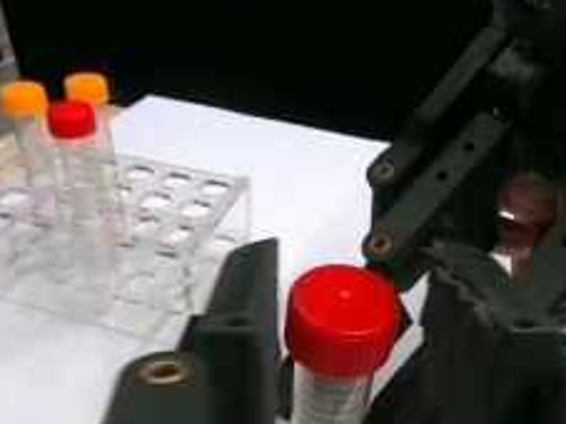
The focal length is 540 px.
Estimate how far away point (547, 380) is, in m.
0.07
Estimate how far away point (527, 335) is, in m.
0.07
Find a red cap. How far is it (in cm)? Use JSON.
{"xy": [342, 315], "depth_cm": 9.7}
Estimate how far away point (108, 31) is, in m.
1.29
